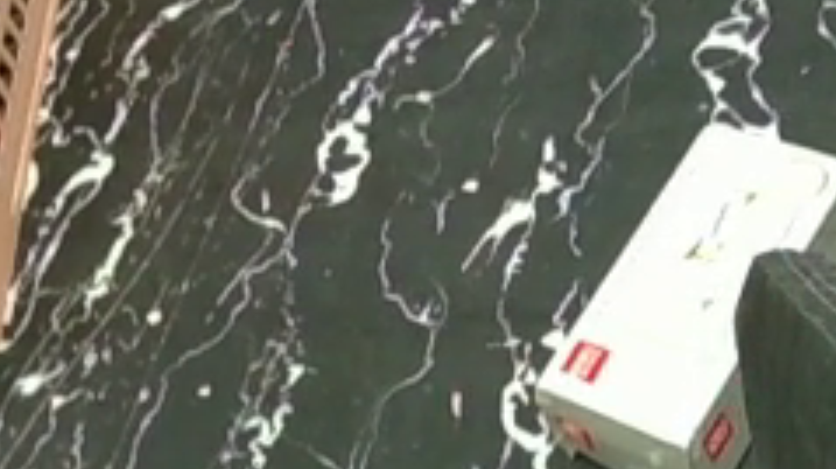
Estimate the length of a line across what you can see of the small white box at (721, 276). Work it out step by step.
Physical size ~ 11.5 cm
Endpoints: (613, 466), (794, 149)
Size in pixels = sqrt((794 - 613)**2 + (466 - 149)**2) = 365 px
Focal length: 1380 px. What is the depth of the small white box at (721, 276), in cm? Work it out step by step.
Depth = focal length * physical size / size in pixels = 1380 * 11.5 / 365 = 43.5 cm
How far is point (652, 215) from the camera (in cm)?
44.5
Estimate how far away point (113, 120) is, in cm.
64.0
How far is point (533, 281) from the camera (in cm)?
48.8
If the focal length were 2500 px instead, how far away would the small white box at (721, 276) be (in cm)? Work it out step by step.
Depth = focal length * physical size / size in pixels = 2500 * 11.5 / 365 = 78.8 cm
